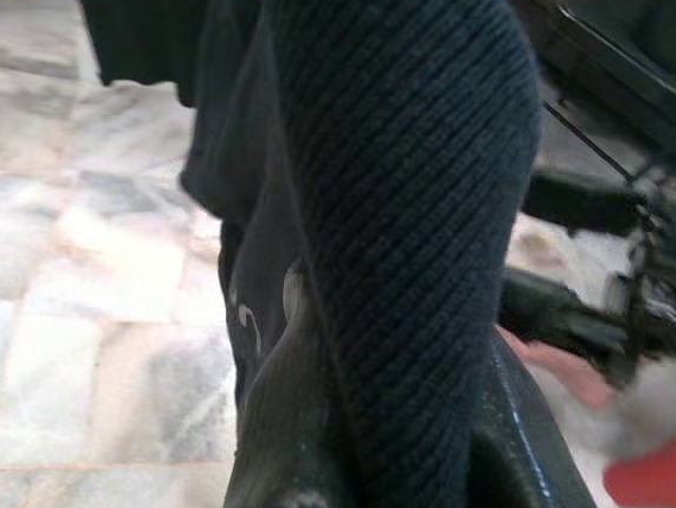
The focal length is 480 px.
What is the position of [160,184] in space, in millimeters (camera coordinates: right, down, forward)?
(-395, -153, 1071)

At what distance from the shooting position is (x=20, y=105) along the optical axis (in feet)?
3.702

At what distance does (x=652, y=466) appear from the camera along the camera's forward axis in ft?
2.637

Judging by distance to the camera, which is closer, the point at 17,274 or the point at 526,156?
the point at 526,156

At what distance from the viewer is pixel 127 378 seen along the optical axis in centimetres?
83.5

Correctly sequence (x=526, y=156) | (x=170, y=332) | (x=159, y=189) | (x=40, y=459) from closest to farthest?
1. (x=526, y=156)
2. (x=40, y=459)
3. (x=170, y=332)
4. (x=159, y=189)

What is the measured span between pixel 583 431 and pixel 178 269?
85.1cm

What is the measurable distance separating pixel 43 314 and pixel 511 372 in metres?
0.984

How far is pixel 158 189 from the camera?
1.062 meters

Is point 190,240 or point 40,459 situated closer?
point 40,459

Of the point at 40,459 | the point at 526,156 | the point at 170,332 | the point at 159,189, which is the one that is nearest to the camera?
the point at 526,156

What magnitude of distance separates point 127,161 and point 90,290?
1.098ft

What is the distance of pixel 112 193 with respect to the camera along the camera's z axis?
103.7 cm

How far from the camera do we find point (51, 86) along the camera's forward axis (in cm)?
118.1

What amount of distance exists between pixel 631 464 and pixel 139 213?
106.4 cm

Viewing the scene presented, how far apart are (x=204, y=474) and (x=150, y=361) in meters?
0.221

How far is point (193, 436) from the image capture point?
80.0cm

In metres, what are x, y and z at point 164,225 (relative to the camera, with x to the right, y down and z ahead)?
(-0.366, -0.060, 1.015)

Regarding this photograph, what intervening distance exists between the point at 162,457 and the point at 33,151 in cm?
73.6

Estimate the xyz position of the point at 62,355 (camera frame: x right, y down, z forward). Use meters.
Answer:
(-0.483, 0.177, 0.838)

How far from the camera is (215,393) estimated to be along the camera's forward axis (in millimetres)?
846

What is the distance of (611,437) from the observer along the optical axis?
913mm

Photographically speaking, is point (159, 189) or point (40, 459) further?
point (159, 189)
